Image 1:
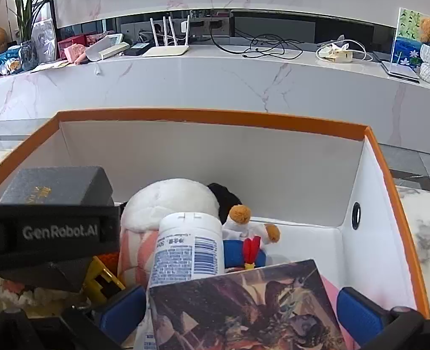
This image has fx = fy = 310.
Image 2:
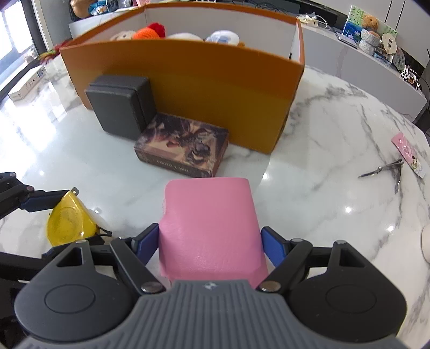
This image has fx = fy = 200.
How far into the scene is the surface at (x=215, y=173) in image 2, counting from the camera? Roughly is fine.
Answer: 195 mm.
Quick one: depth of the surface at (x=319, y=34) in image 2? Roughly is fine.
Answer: Close to 851 mm.
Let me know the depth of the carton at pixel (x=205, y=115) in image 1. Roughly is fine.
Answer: The camera is 257 mm from the carton at pixel (x=205, y=115) in image 1.
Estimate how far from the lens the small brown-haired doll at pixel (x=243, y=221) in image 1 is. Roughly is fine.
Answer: It's about 228 mm away.
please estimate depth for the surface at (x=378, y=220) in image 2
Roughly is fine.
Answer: It's about 179 mm away.
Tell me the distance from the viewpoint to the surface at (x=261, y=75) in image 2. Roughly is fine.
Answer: It's roughly 140 mm from the lens.
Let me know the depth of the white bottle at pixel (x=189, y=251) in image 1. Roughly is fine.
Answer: Depth: 180 mm.
